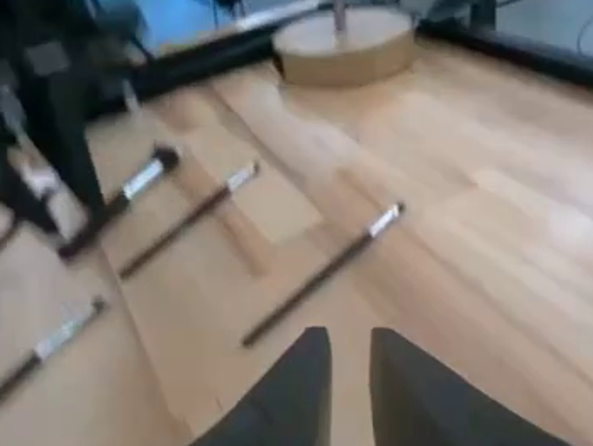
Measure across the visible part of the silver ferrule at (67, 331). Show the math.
Actual size ≈ 4.7 cm
Edges: (36, 356), (105, 302)
Size in the image = √((105 − 36)² + (356 − 302)²) = 88 px
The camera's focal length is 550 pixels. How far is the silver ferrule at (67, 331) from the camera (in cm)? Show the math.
Depth = focal length × actual size ÷ size in the image = 550 × 4.7 ÷ 88 = 29.4 cm
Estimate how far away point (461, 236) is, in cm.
32.2
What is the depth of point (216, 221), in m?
0.372
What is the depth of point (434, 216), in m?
0.341
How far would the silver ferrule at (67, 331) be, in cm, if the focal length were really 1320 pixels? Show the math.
Depth = focal length × actual size ÷ size in the image = 1320 × 4.7 ÷ 88 = 70.5 cm
